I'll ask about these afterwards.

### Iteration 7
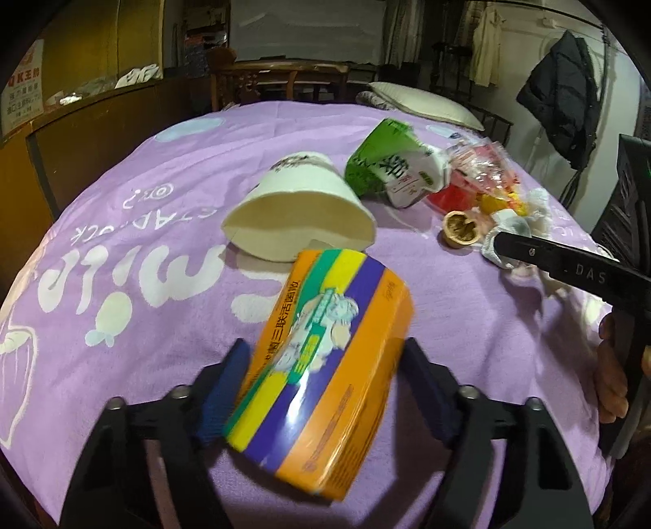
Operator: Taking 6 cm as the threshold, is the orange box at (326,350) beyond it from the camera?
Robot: yes
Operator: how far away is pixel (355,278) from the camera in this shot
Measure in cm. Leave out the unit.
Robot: 10.5
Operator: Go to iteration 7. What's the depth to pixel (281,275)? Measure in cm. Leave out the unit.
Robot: 14.4

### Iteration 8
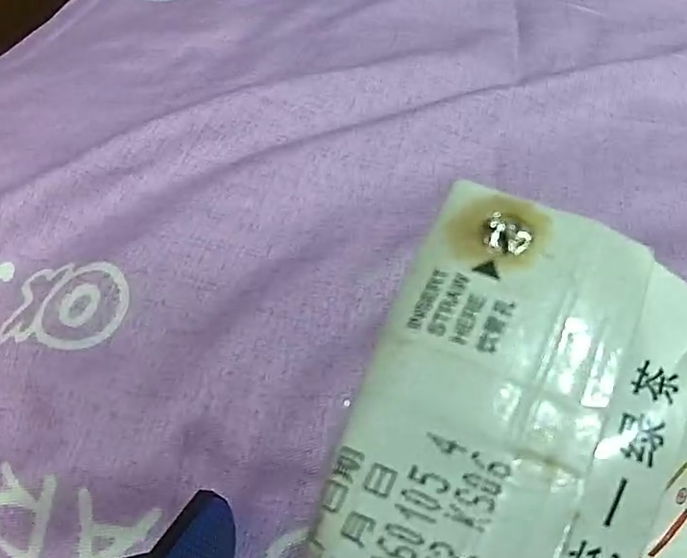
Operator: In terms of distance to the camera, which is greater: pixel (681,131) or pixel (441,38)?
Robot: pixel (441,38)
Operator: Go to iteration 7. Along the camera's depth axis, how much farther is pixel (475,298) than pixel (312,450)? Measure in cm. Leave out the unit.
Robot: 7.6
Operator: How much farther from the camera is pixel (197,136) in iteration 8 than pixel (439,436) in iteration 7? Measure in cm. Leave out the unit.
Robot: 12.7

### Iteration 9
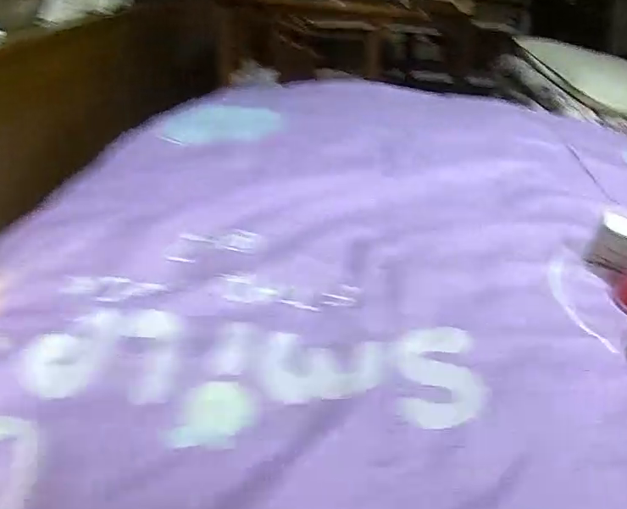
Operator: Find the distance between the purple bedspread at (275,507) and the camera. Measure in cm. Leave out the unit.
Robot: 18.9

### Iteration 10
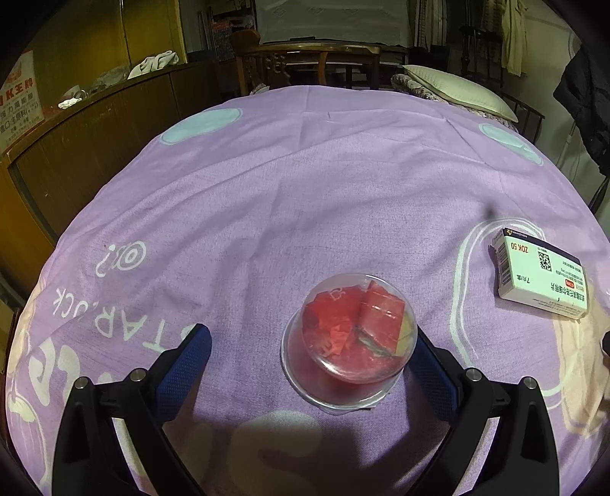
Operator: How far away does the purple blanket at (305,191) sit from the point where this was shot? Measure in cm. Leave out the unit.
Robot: 17.1
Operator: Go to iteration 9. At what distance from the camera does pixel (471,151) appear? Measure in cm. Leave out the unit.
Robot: 54.9

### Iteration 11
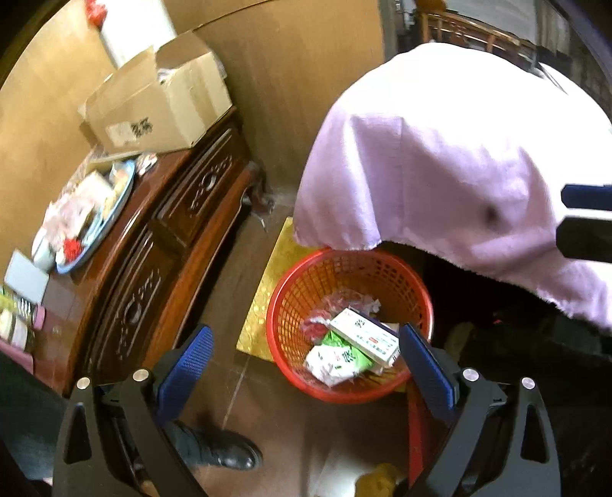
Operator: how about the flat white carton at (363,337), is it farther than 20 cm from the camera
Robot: yes
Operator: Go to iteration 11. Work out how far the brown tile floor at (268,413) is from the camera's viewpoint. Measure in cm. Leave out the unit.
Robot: 52.5
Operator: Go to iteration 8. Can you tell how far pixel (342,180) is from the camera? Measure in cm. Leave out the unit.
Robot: 16.8
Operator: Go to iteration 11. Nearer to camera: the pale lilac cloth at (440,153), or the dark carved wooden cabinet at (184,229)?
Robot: pale lilac cloth
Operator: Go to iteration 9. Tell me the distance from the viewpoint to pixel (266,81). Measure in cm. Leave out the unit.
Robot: 129.1
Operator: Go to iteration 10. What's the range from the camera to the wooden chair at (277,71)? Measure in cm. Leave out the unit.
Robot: 73.8
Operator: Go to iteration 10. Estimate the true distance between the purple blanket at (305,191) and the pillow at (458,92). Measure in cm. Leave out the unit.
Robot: 121.9
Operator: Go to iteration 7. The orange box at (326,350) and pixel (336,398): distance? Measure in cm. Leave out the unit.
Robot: 1.7
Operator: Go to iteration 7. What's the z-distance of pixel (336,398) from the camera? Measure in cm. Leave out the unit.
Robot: 7.7
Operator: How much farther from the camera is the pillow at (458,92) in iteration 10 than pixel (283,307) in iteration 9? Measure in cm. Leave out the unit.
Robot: 44.8
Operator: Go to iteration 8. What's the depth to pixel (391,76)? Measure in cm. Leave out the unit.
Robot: 21.1
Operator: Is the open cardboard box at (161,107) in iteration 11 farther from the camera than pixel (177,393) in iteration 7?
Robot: yes
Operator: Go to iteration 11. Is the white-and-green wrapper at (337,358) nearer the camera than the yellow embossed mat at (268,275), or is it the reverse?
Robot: white-and-green wrapper
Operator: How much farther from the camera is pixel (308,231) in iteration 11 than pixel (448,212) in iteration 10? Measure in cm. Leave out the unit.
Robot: 20.6
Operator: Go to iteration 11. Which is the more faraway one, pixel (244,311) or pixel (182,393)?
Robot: pixel (244,311)
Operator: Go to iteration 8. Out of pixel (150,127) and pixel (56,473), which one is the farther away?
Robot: pixel (150,127)
